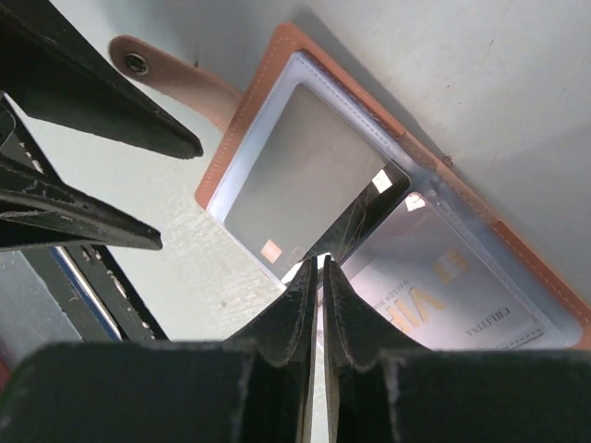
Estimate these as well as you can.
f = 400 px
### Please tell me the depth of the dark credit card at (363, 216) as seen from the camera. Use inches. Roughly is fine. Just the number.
6

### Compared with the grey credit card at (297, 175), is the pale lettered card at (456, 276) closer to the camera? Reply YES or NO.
YES

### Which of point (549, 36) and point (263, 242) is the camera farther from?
point (263, 242)

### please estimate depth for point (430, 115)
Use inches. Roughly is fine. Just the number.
5

